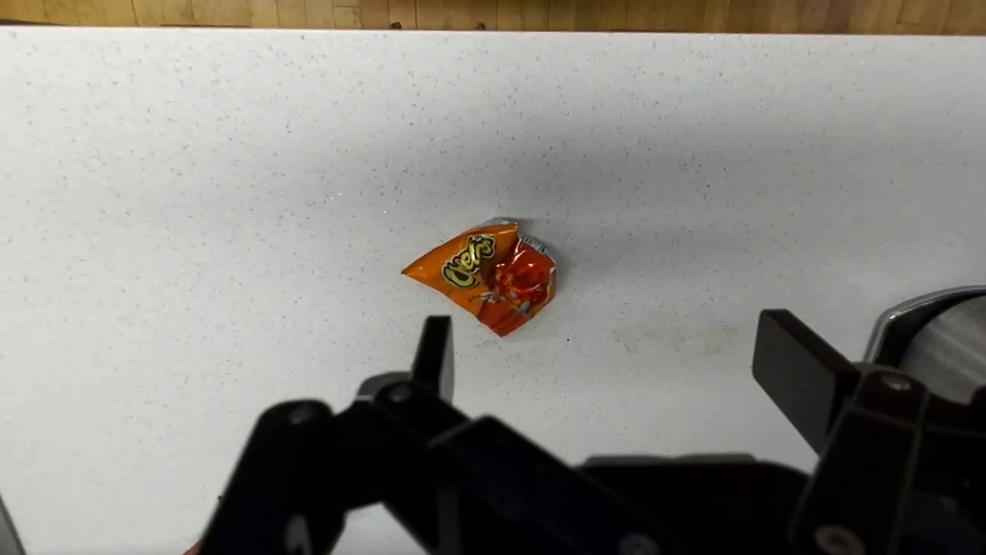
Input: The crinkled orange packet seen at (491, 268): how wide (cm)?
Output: Around 10.6 centimeters
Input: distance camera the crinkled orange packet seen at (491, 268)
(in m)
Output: Around 0.496 meters
